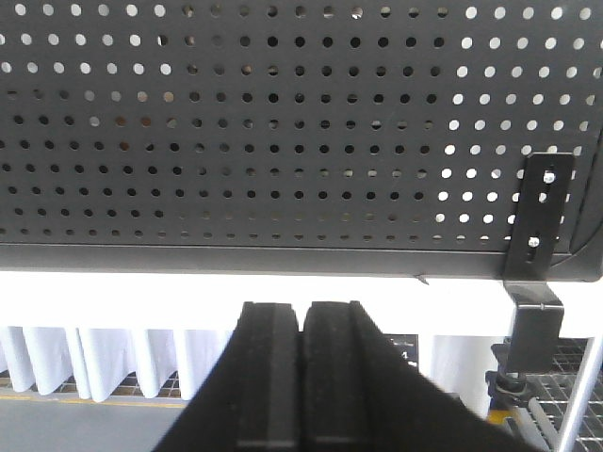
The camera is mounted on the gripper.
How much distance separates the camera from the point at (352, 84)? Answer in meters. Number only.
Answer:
0.279
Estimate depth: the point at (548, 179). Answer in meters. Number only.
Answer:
0.296
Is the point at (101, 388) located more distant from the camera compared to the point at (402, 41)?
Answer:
yes
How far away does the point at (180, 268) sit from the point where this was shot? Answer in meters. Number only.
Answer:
0.339
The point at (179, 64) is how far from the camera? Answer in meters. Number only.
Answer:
0.279
